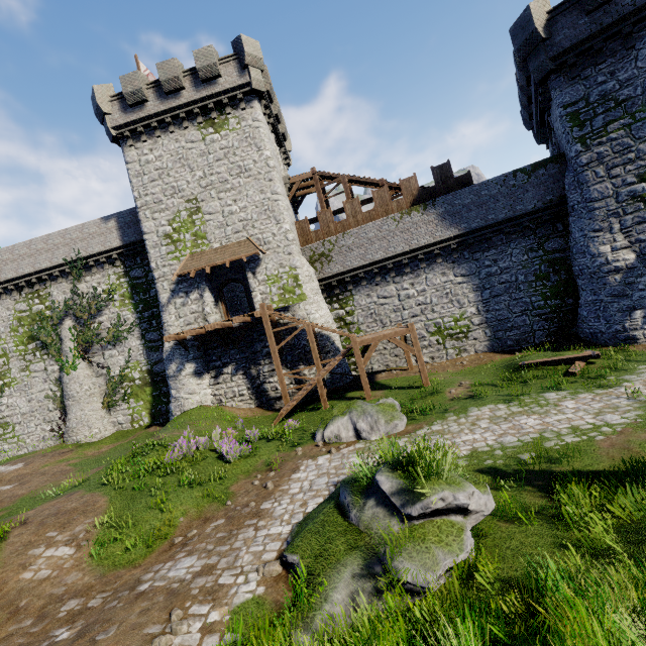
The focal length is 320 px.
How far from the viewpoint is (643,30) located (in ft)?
46.6

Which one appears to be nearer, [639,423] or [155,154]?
[639,423]

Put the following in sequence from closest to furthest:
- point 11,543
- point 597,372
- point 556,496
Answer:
point 556,496 → point 11,543 → point 597,372

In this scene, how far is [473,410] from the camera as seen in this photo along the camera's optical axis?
11859mm

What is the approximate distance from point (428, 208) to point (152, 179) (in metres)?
18.2

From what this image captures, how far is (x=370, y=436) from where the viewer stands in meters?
11.9

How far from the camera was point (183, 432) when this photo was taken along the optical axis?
16.2 meters

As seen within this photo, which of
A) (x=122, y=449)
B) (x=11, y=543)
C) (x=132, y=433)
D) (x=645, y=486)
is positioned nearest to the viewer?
(x=645, y=486)

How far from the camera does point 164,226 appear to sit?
2158 centimetres

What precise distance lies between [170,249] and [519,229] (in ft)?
71.8

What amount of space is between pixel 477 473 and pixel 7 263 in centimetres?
3440

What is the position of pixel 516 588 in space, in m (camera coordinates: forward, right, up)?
(4.64, 2.77, -3.82)

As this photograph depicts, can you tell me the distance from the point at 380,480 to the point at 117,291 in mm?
25943

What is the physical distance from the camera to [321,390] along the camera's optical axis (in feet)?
55.8

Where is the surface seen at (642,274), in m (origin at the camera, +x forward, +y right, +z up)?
(15.12, 14.95, 2.29)

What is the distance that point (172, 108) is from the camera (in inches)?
828

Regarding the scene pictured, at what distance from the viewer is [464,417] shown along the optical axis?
455 inches

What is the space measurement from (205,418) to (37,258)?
64.8ft

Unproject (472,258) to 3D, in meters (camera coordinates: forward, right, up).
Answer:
(19.92, 9.24, 3.95)

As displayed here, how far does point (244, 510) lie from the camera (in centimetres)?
910

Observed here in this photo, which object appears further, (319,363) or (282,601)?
(319,363)

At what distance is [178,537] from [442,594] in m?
6.77

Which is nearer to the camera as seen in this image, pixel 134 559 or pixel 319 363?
pixel 134 559
